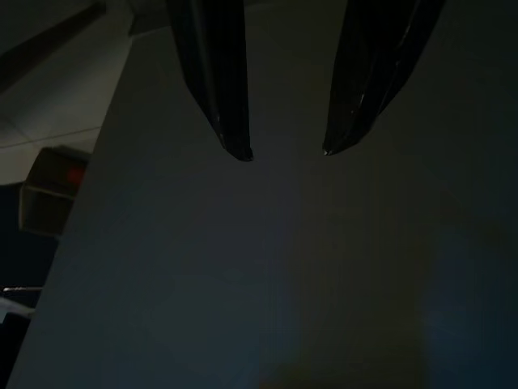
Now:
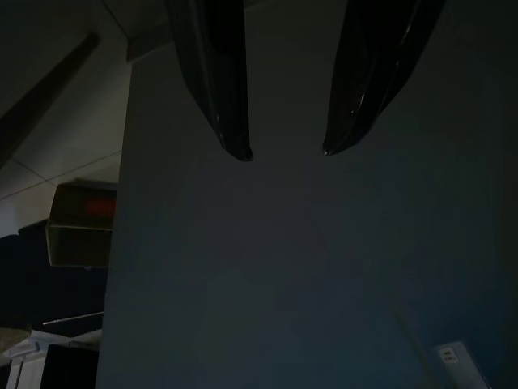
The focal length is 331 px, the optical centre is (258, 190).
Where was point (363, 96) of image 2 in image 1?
on the gripper
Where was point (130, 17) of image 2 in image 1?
out of view
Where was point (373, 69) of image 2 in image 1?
on the gripper
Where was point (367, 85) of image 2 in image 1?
on the gripper
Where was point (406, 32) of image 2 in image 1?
on the gripper
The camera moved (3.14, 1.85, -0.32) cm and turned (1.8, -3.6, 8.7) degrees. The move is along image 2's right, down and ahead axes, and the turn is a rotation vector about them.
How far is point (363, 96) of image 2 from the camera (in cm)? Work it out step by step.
Match in image 1: it moves with the camera, so can't triangulate
Depth: about 7.5 cm
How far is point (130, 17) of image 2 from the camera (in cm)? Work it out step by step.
Match in image 1: out of view, so can't triangulate
Depth: about 78.3 cm
